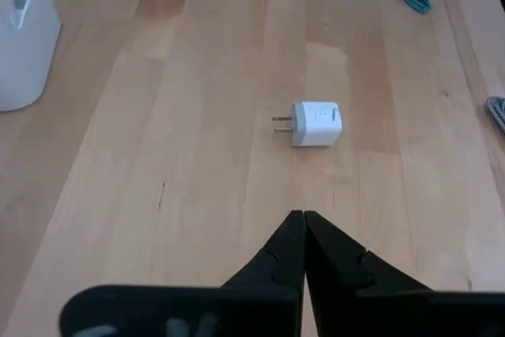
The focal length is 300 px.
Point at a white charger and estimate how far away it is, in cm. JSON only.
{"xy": [317, 124], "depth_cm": 25.1}
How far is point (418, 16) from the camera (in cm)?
38.6
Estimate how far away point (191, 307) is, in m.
0.036
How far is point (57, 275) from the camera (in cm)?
20.2
